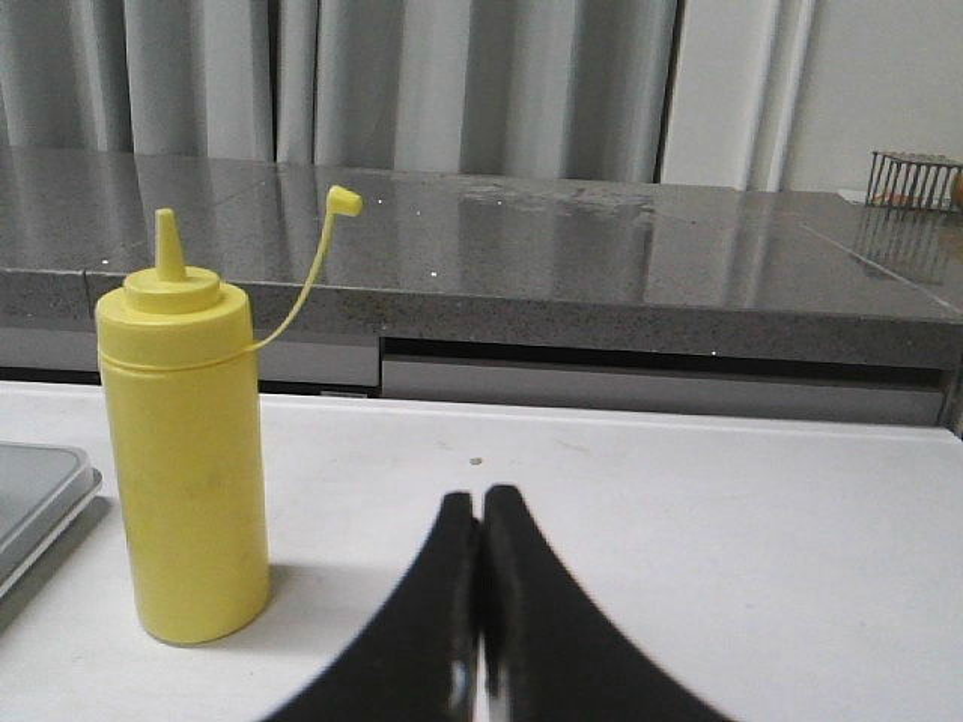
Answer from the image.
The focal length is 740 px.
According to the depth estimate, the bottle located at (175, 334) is 11.6 inches from the camera.
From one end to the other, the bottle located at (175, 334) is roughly 7.7 inches.
